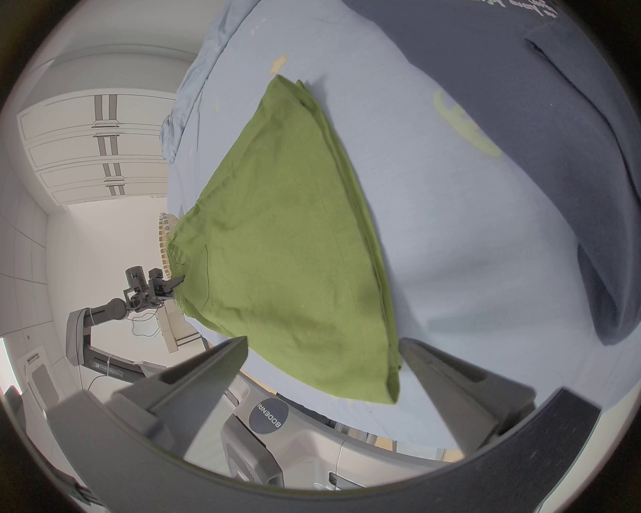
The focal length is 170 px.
Work out whether the surface at (470, 257) or the surface at (394, 257) is the more distant one. Format: JSON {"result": "surface at (394, 257)"}
Estimate the distance that separates the surface at (363, 297) and the surface at (414, 202). Answer in inches. Format: JSON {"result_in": 3}
Tell me the distance from the viewpoint to the surface at (291, 116). Answer in inches. Format: JSON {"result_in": 5}
Which has the lower depth value, the surface at (363, 297) or the surface at (429, 232)? Format: JSON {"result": "surface at (429, 232)"}
Is the surface at (414, 202) more in the foreground than the surface at (237, 210)? Format: JSON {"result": true}
